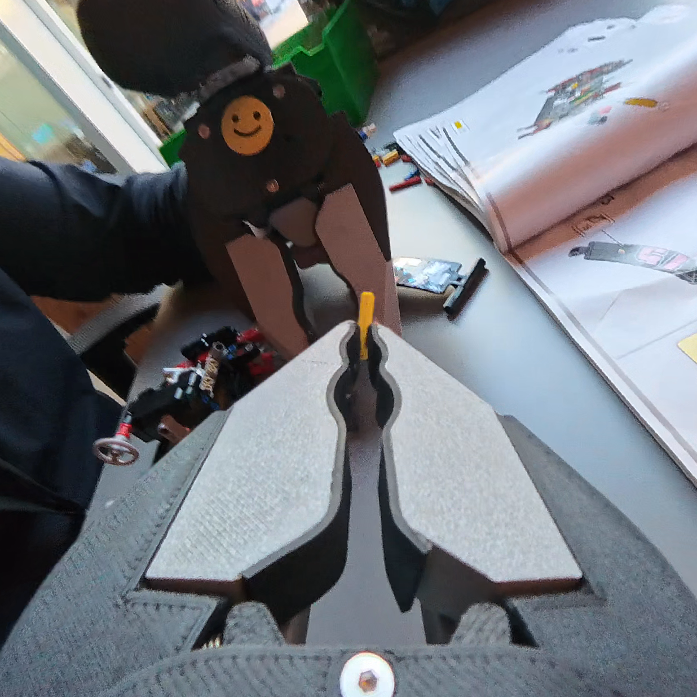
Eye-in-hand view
Let me know the depth of pixel (157, 313).
52.0 centimeters.
Seen from the camera, which is farther off, pixel (691, 424) or pixel (456, 45)?
Pixel (456, 45).
what is distance of pixel (32, 3) to the camera
443.9 centimeters.
Along the viewing direction, how far away is pixel (651, 83)?
22.4 centimeters.
Find the distance between pixel (691, 424) and pixel (651, 83).
17.6 centimeters.
In this picture, how far from the camera is pixel (110, 276)?
45.8 centimeters.
